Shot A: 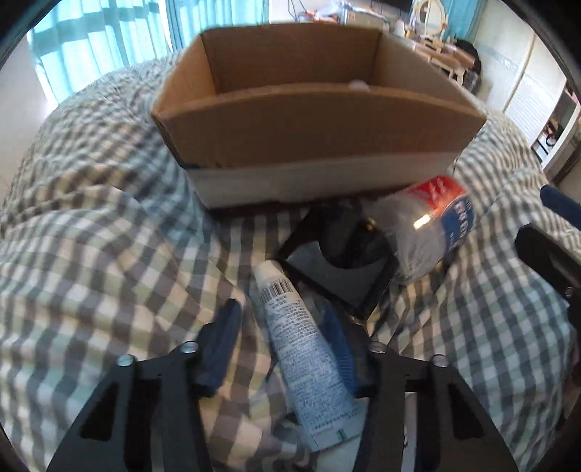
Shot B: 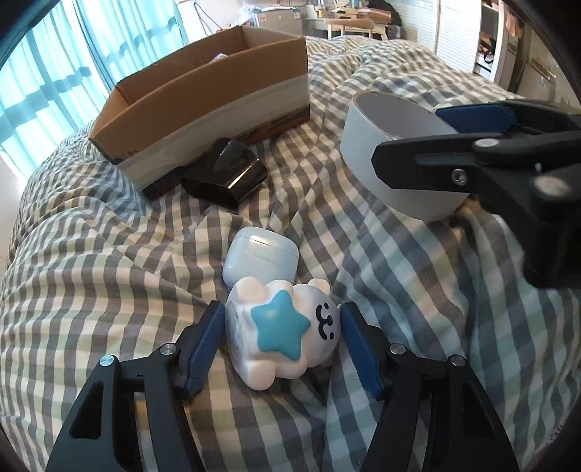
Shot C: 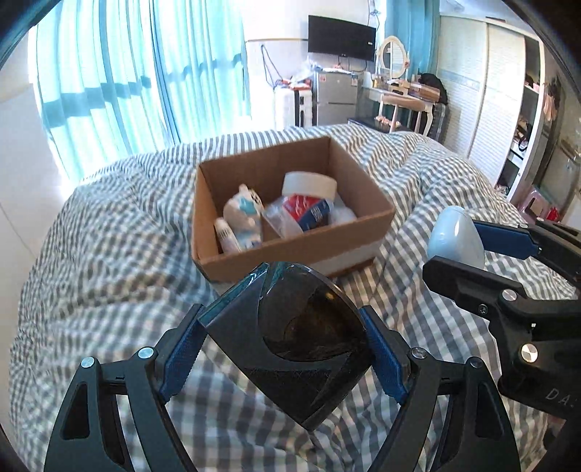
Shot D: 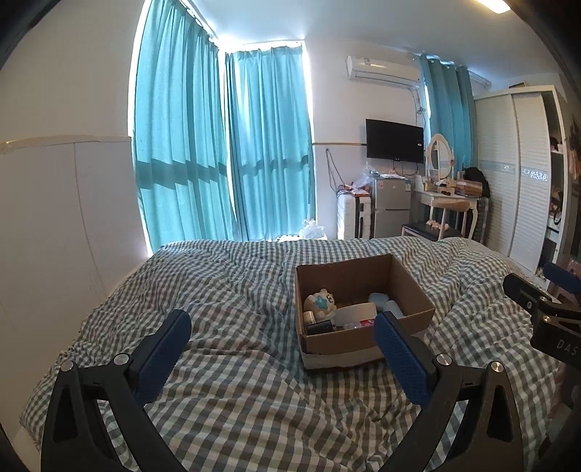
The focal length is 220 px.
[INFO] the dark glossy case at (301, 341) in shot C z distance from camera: 78 mm
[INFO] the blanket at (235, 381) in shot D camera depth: 235 mm
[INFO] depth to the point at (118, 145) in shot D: 648 mm
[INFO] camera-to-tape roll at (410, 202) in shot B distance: 83 mm
